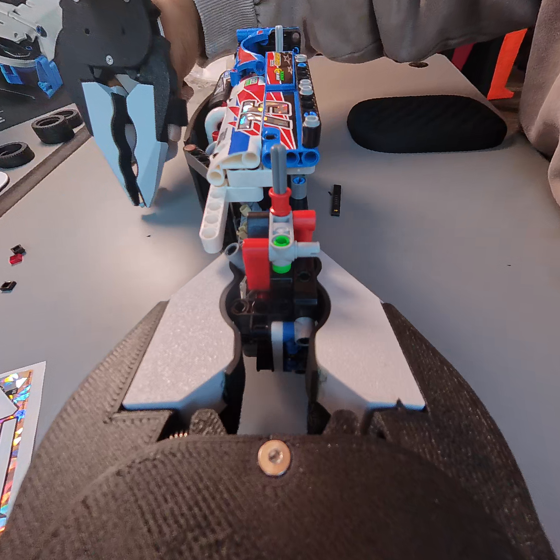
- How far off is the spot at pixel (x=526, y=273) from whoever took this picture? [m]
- 0.212 m
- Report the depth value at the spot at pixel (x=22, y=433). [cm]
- 15.2 cm
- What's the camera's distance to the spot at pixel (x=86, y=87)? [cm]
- 21.6 cm
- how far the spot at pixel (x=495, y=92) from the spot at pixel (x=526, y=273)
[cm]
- 285.6 cm
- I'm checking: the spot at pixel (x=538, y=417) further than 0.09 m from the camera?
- yes
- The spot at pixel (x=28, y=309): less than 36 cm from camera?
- yes
